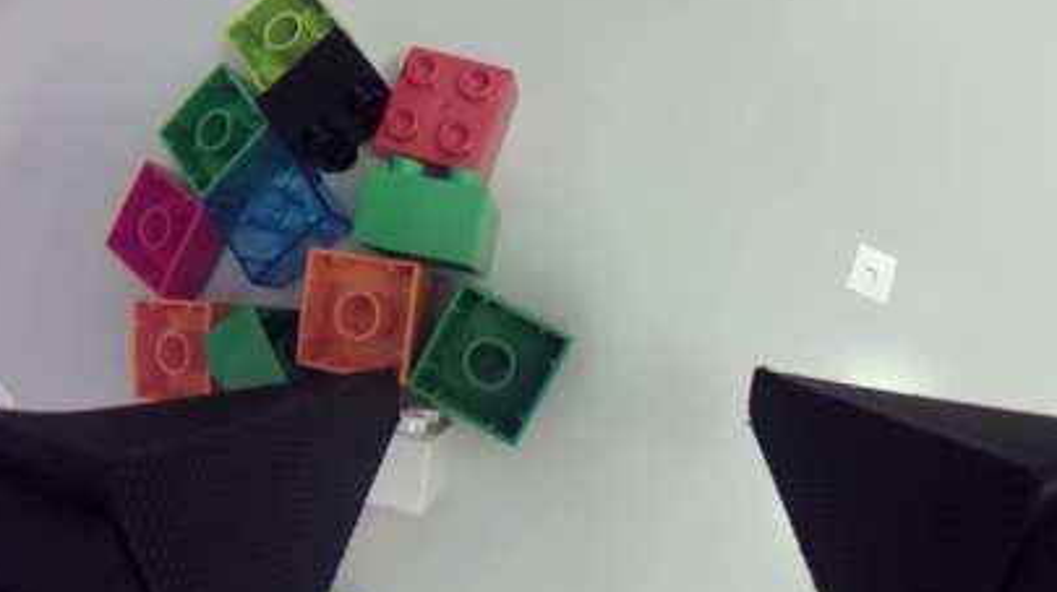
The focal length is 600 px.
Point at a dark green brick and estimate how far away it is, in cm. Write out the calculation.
Pixel: (491, 358)
Edges: (433, 333), (543, 393)
Size in pixels = √((543 − 433)² + (393 − 333)²) = 125 px
True size ≈ 3.2 cm
Depth = focal length × true size ÷ size in pixels = 600 × 3.2 ÷ 125 = 15.4 cm
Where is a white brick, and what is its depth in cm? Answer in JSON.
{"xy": [405, 475], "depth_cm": 13.0}
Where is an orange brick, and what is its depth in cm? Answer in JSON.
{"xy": [358, 309], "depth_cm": 15.0}
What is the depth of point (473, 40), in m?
0.18
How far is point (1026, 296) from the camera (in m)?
0.17
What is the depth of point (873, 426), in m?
0.07
